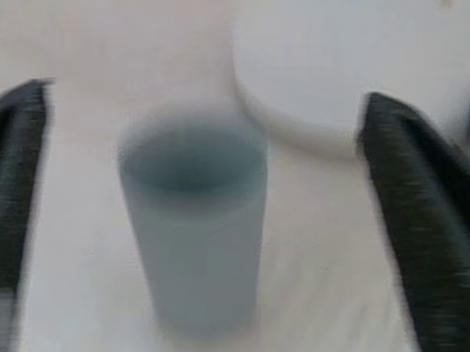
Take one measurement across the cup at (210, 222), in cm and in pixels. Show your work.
True size: about 6.4 cm
Edge pixels: (130, 222), (263, 222)
Size in pixels = 263 - 130 = 133 px
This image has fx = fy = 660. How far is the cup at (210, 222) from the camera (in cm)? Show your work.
Distance from the camera = focal length * true size / size in pixels = 660 * 6.4 / 133 = 31.8 cm
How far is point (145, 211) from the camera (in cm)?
30.7
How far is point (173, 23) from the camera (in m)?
0.703
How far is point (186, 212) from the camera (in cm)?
29.6
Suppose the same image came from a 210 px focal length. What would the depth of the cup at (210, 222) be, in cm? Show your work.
Distance from the camera = focal length * true size / size in pixels = 210 * 6.4 / 133 = 10.1 cm
